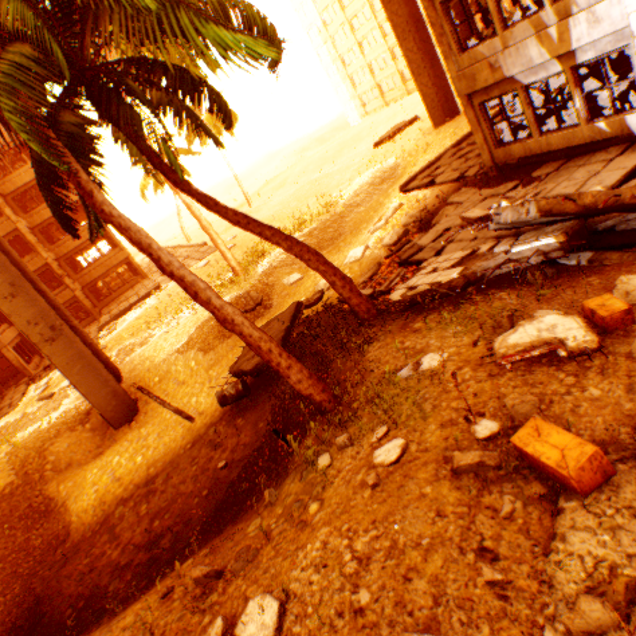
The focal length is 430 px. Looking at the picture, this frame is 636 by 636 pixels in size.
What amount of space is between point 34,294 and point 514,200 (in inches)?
632

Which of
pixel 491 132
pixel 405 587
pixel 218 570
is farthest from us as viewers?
pixel 491 132

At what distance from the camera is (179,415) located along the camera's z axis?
14.1 m

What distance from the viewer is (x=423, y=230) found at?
51.2ft

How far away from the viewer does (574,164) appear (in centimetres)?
1216

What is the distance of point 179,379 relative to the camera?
17759mm

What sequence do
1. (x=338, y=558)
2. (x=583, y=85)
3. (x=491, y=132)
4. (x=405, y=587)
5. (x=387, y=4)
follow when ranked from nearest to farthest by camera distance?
(x=405, y=587), (x=338, y=558), (x=491, y=132), (x=583, y=85), (x=387, y=4)

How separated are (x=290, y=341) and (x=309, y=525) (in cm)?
788

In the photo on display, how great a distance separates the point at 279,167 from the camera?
76.9 m

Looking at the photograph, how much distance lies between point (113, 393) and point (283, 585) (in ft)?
47.9

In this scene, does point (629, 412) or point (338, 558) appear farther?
point (629, 412)

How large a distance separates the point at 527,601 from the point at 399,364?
4366 mm

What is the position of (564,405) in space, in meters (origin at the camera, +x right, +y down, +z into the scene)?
(2.75, 0.99, 5.03)

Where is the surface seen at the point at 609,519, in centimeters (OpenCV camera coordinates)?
(234, 163, 362)

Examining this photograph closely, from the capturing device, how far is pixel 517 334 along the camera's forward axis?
6.20 metres

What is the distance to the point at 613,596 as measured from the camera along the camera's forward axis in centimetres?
320

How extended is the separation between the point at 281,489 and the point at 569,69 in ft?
39.8

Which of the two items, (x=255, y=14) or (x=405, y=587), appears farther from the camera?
(x=255, y=14)

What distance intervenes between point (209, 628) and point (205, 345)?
14.3 meters

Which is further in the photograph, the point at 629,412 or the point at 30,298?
the point at 30,298

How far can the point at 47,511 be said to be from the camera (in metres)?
14.1

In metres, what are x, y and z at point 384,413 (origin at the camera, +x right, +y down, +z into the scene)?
(0.97, 1.44, 6.50)

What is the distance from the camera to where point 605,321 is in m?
5.73
